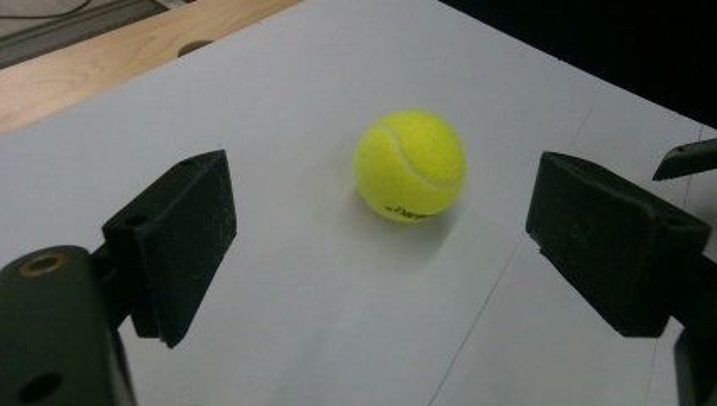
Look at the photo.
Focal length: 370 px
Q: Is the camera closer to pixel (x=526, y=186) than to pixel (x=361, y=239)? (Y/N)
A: N
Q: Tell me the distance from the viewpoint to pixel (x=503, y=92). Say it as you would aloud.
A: thirty-four centimetres
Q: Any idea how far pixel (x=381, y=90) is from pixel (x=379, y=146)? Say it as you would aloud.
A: fourteen centimetres
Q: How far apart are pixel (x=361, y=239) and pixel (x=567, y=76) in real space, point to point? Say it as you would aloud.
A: thirty centimetres
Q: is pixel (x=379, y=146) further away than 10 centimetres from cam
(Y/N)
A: Y
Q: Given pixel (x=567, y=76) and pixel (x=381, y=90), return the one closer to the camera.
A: pixel (x=381, y=90)
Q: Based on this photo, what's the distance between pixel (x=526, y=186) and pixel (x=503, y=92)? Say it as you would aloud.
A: eleven centimetres
